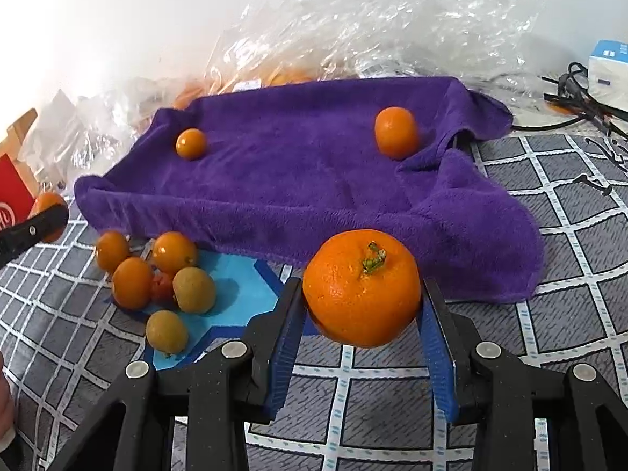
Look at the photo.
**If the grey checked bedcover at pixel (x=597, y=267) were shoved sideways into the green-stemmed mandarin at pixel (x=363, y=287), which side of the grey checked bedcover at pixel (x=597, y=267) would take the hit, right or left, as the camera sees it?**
Left

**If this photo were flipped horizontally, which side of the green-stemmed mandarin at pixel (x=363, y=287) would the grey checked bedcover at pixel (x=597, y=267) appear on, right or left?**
Left

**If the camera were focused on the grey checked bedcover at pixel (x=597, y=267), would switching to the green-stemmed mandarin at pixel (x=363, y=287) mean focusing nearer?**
Yes

